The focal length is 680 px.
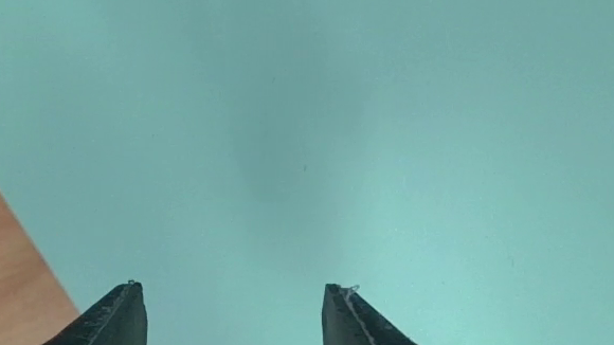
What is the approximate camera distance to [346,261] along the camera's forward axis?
0.703 feet

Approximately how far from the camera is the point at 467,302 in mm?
216

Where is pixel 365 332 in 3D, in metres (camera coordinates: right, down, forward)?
(0.009, 0.026, 0.111)

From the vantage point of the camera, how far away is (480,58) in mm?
209

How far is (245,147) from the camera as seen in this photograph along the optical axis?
8.28 inches

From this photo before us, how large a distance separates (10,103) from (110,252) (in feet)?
0.186

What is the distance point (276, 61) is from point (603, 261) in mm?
116

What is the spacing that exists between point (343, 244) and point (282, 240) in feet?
0.063

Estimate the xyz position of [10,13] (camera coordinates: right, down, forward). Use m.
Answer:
(-0.092, -0.049, 0.205)

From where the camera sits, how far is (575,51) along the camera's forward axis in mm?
209

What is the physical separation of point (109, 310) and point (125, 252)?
94 mm

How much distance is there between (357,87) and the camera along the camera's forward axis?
0.209 meters

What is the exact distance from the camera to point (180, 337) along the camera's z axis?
0.217 metres

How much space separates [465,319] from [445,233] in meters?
0.028

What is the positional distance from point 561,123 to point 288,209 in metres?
0.084

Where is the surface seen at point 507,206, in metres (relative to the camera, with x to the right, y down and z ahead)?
(0.060, 0.011, 0.213)

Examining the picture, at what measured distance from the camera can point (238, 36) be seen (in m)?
0.207

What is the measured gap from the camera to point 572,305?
0.217 metres
